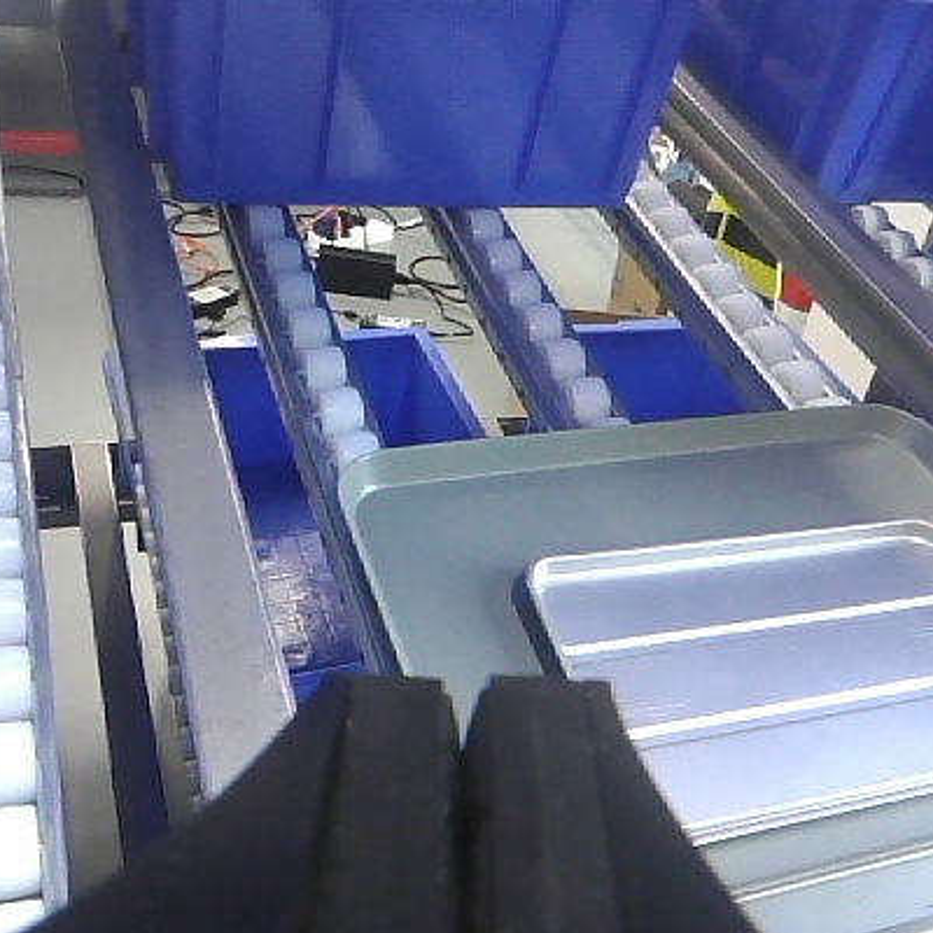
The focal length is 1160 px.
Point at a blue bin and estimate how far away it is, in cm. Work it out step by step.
Pixel: (428, 103)
Edge pixels: (150, 102), (658, 102)
Size in pixels = 658 - 150 = 508 px
Actual size ~ 29.9 cm
Depth = focal length * actual size / size in pixels = 1160 * 29.9 / 508 = 68.3 cm
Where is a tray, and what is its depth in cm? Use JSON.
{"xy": [826, 670], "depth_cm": 48.5}
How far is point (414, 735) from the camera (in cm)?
10.4
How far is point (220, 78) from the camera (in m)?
0.622
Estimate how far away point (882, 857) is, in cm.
40.5
